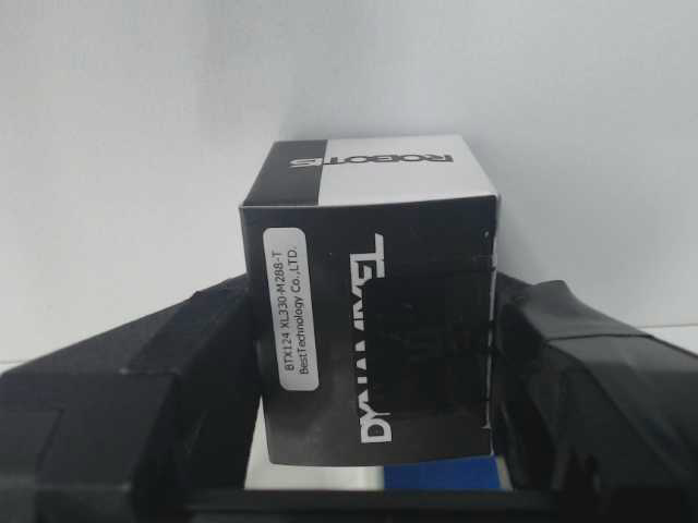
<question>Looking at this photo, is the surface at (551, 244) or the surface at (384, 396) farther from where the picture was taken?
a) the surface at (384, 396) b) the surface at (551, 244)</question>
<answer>b</answer>
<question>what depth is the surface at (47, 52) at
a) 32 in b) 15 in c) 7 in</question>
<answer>c</answer>
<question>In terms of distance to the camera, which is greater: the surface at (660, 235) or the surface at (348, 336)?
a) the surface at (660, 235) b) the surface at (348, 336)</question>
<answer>a</answer>
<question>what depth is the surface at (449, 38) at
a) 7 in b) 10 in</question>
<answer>a</answer>
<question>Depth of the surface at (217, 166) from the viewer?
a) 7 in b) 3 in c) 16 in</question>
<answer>a</answer>
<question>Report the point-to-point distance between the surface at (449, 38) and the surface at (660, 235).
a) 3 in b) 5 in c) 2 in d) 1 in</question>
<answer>a</answer>
